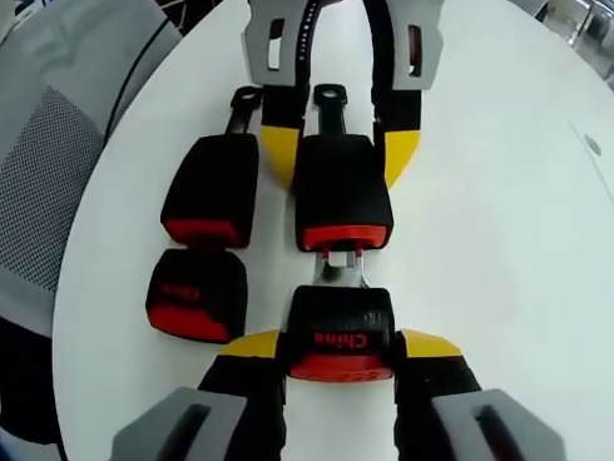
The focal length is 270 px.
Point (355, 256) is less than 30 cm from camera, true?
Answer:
Yes
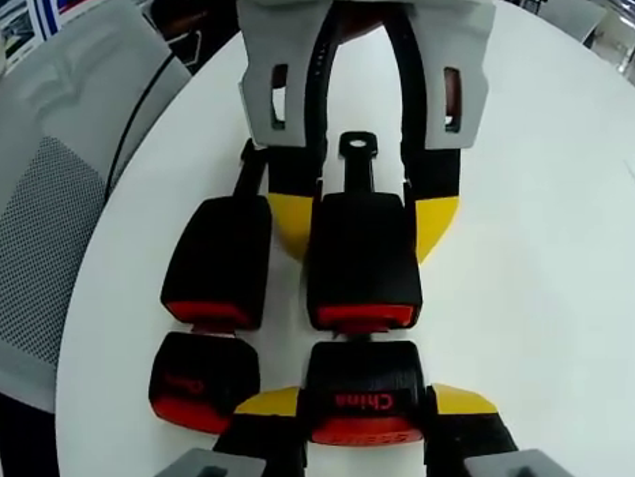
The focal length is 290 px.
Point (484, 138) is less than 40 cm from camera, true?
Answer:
Yes
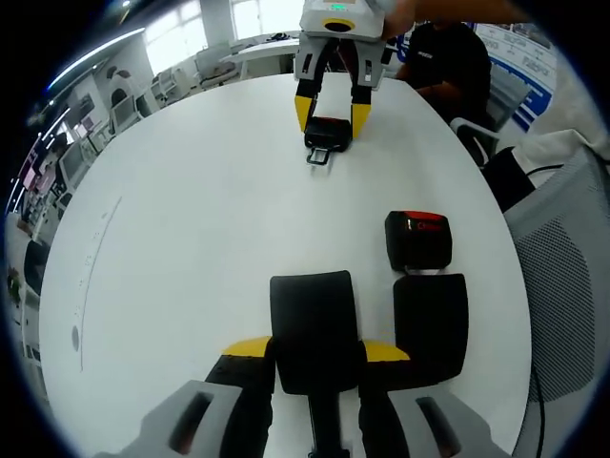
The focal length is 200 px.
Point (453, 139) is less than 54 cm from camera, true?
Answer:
Yes
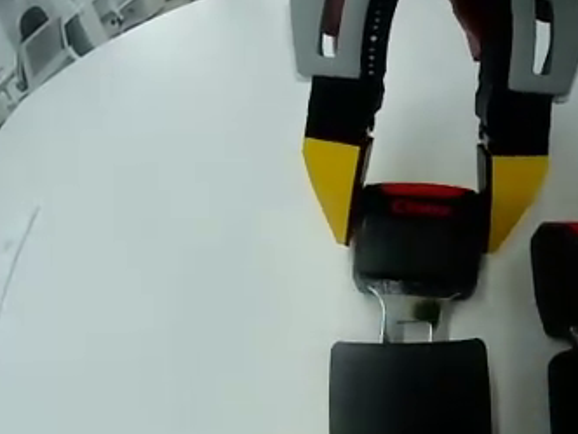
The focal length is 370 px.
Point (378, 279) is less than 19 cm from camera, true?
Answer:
Yes
